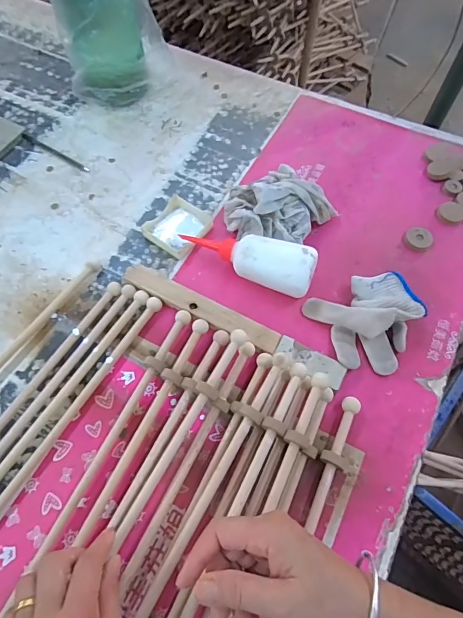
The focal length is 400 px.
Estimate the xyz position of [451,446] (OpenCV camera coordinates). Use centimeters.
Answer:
(56.3, 35.1, 102.5)

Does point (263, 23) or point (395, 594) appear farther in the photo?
point (263, 23)

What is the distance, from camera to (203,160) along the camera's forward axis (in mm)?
623

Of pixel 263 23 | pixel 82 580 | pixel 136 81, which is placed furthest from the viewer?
pixel 263 23

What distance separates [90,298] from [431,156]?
539 mm

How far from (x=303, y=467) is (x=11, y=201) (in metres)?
0.540

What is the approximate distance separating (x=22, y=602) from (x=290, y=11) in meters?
1.314

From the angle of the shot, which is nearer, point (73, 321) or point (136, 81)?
point (73, 321)

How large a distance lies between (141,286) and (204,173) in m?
0.222

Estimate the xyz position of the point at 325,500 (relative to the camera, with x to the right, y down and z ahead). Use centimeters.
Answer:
(9.5, 19.3, 40.3)

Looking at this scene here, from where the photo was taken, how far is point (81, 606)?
296 millimetres

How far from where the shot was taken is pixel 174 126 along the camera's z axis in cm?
65.9

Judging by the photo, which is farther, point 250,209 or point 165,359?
point 250,209

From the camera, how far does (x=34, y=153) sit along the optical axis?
62.7 centimetres

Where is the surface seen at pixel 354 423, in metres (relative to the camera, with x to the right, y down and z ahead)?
(0.133, 0.124, 0.433)

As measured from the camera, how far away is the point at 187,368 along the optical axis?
470 mm

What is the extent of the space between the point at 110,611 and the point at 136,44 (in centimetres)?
67.2

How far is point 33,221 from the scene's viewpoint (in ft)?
1.874

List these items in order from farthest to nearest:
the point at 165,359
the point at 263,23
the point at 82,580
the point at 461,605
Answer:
the point at 263,23, the point at 461,605, the point at 165,359, the point at 82,580

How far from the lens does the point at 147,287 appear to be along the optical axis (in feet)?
1.636

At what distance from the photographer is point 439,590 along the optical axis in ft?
2.961

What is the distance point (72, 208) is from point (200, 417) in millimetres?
360

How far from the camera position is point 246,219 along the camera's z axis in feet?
1.747
